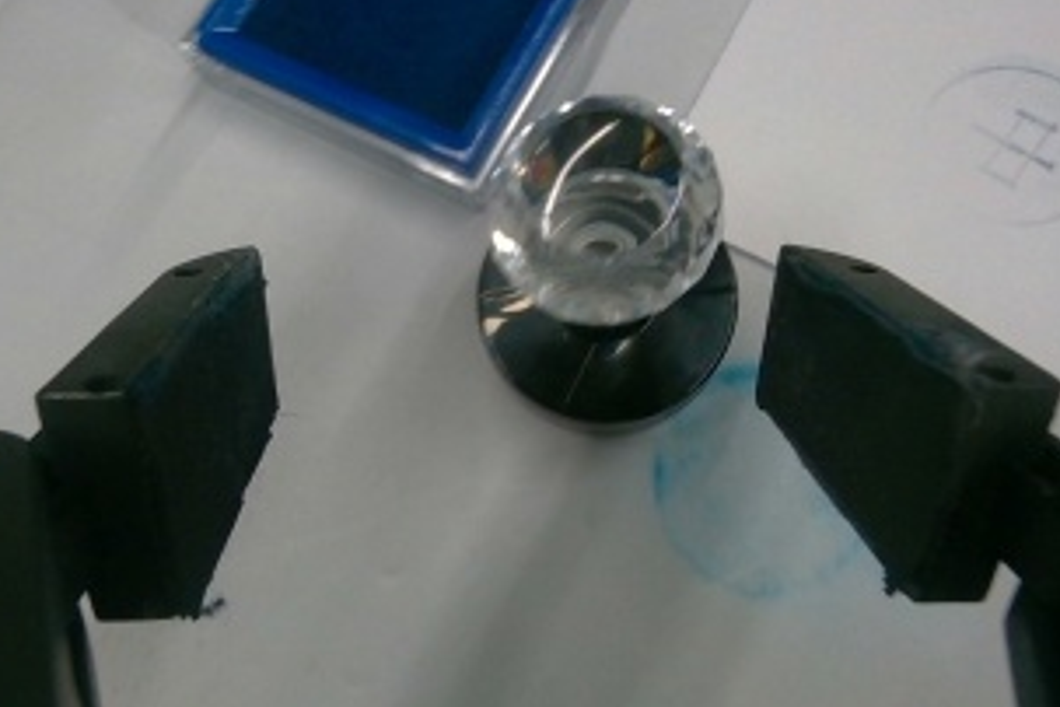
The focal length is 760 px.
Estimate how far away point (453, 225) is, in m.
0.186
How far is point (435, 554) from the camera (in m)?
0.169
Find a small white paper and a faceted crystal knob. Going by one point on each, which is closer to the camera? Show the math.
Small white paper: pixel (960, 106), depth: about 17.5 cm
Faceted crystal knob: pixel (606, 187), depth: about 11.9 cm
Compare the depths: 11.9 < 17.5
Closer to the camera: faceted crystal knob
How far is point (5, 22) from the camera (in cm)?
22.0
